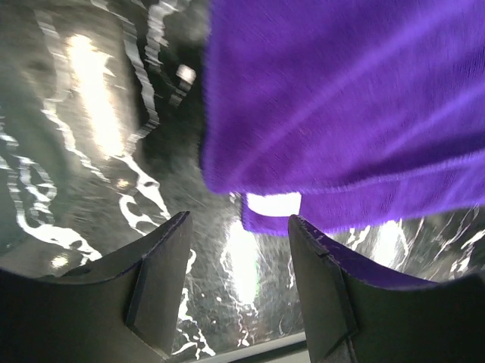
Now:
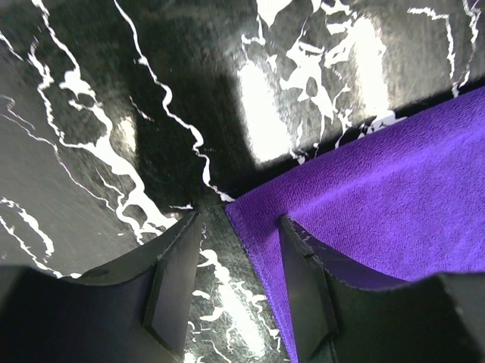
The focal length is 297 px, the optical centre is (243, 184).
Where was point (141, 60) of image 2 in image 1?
out of view
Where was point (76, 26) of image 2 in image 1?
out of view
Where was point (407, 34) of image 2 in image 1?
out of view
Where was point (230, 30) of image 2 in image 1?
out of view
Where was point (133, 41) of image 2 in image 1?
out of view
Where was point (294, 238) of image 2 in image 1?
on the gripper
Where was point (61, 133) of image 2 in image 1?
out of view
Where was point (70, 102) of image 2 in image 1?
out of view
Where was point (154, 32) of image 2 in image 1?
out of view
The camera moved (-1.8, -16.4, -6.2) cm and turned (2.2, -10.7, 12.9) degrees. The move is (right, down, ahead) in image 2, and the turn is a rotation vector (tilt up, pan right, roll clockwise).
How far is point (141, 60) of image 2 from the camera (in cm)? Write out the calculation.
Same point in image 1: out of view, so can't triangulate
Depth ≈ 12.1 cm
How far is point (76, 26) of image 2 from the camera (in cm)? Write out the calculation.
Same point in image 1: out of view, so can't triangulate
Depth ≈ 11.1 cm
